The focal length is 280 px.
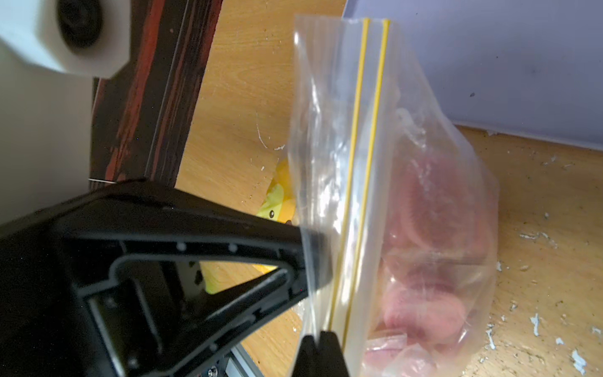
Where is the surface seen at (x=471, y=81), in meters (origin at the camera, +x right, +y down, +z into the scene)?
(0.135, -0.079, 0.218)

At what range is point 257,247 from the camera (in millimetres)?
102

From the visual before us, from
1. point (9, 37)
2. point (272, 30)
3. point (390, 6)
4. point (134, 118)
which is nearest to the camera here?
point (9, 37)

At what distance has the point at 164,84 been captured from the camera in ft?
2.070

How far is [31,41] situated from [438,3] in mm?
283

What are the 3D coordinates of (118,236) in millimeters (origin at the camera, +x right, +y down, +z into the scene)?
(-54, 13, 85)

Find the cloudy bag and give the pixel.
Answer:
(332, 114)

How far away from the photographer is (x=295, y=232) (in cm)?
10.2

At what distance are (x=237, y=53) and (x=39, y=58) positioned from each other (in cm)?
46.6

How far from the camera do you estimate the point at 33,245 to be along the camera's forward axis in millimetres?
82

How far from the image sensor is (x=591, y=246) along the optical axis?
160 millimetres

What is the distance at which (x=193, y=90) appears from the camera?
26.32 inches

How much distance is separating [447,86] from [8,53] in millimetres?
257

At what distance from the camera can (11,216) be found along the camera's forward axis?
3.40 inches

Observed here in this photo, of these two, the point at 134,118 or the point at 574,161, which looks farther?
the point at 134,118

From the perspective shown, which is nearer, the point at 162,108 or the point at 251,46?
the point at 251,46

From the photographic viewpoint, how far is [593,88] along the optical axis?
6.59 inches

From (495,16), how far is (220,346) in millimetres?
276
